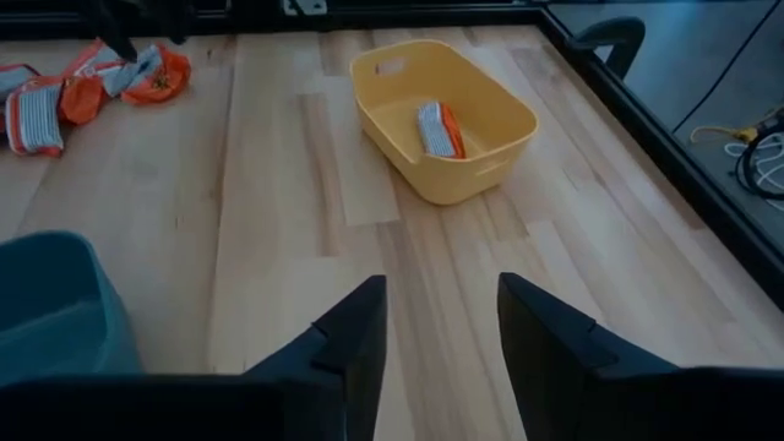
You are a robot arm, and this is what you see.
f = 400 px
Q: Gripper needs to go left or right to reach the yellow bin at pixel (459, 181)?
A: Should be right.
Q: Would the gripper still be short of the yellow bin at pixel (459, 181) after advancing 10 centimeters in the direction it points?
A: Yes
